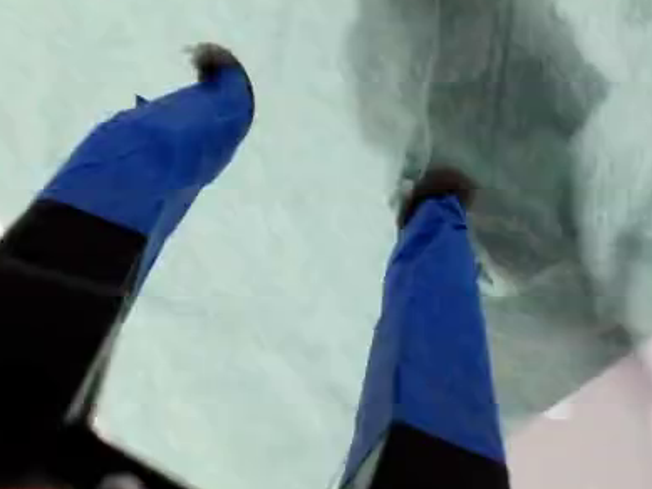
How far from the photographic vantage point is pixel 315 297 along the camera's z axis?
29.2 cm

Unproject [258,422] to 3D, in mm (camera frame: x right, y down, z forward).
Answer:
(-26, 71, 331)

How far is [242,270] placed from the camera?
0.986ft

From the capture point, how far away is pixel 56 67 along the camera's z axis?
0.31 metres

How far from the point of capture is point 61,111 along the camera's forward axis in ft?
1.03

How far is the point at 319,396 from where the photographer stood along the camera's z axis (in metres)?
0.31

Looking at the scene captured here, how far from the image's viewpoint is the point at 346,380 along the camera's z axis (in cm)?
30.4

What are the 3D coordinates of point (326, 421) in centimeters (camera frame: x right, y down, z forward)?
(0.0, 6.8, 31.7)

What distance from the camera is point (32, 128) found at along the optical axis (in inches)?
12.81

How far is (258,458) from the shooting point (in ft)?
1.11

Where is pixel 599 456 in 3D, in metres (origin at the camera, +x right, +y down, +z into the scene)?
(0.094, 0.073, 0.277)

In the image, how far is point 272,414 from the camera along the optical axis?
0.33 metres
